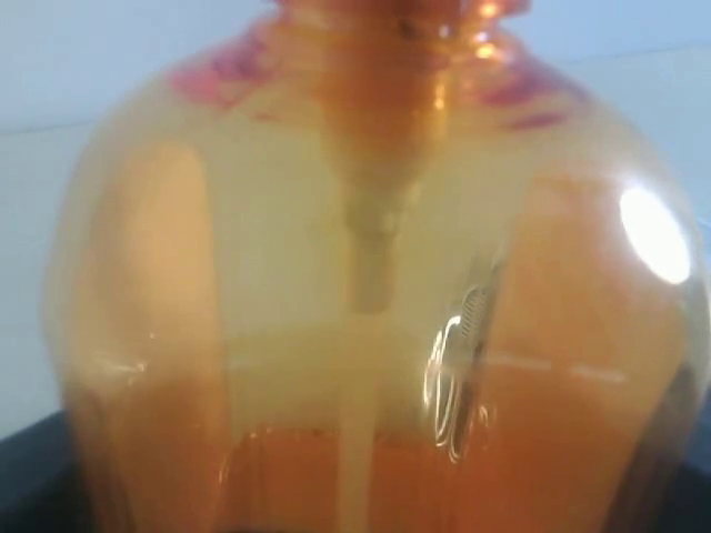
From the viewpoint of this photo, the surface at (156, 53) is 49.8 cm away.
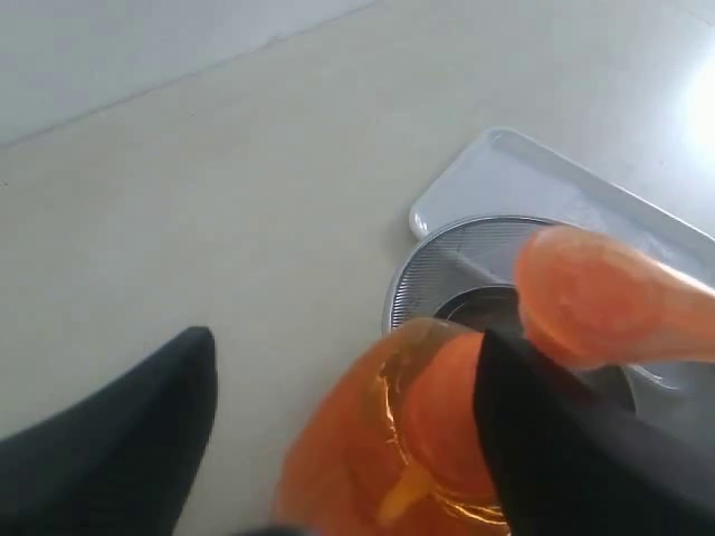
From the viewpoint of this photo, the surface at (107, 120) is 53.1 cm away.
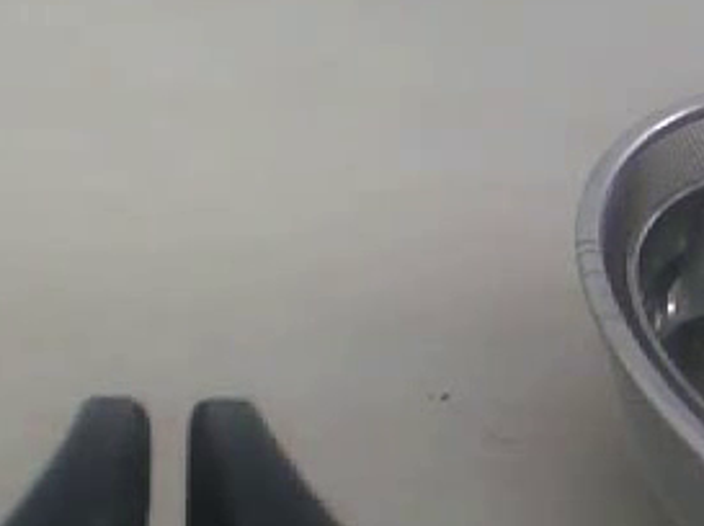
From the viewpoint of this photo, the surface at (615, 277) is 29.8 cm away.
